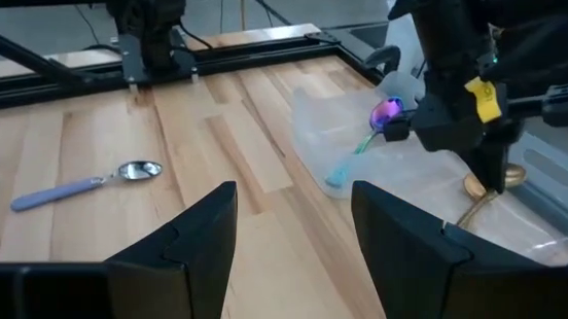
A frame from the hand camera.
The straight-line distance between the gripper tips and the teal handle @ 339,174 is 0.333 m.
